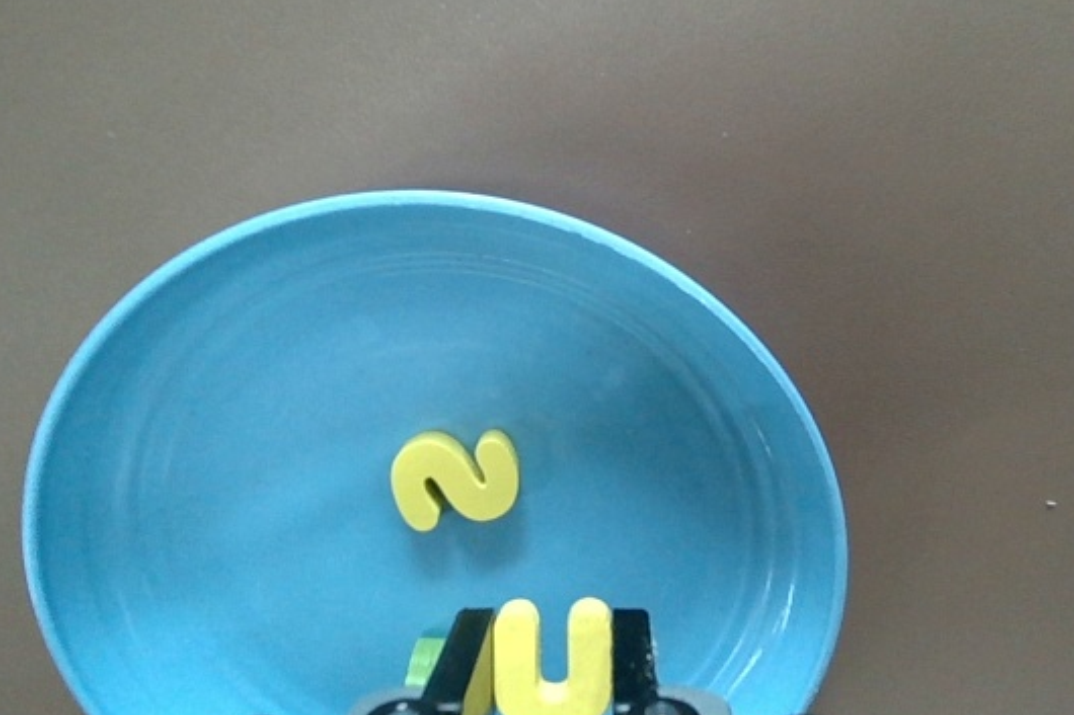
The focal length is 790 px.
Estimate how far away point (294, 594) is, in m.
0.211
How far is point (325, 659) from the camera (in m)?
0.218
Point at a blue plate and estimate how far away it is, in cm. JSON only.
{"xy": [225, 570], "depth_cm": 20.6}
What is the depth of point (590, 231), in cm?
15.9
